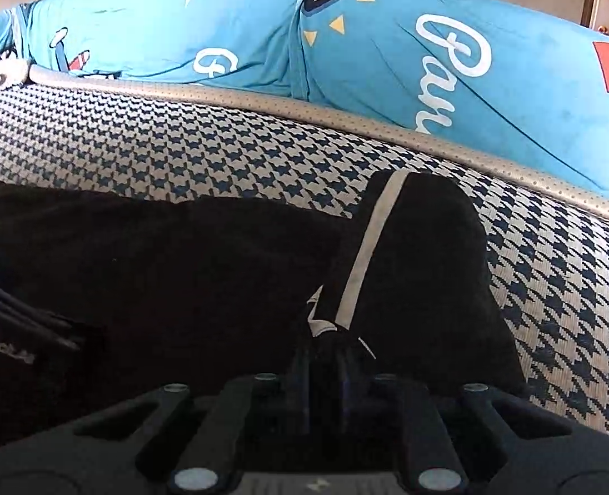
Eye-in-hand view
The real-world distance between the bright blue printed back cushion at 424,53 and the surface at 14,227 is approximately 15.7 in.
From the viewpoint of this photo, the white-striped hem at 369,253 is 7.0 in away.
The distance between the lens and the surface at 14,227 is 9.7 in.
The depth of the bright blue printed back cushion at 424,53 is 14.8 in.
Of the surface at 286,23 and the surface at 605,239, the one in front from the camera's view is the surface at 605,239.
